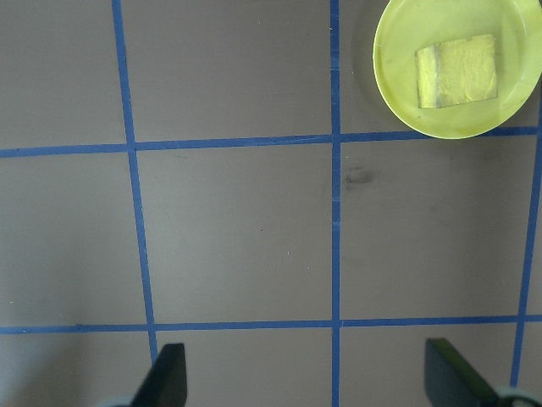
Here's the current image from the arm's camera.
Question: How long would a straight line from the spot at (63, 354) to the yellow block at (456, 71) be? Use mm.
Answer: Approximately 597 mm.

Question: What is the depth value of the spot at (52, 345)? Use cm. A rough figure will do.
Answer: Approximately 53 cm.

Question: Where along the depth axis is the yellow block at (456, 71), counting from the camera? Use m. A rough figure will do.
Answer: Approximately 0.38 m.

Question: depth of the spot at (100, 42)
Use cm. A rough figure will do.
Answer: Approximately 44 cm.

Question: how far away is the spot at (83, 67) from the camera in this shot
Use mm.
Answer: Approximately 450 mm.

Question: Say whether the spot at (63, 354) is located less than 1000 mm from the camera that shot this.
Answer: Yep.

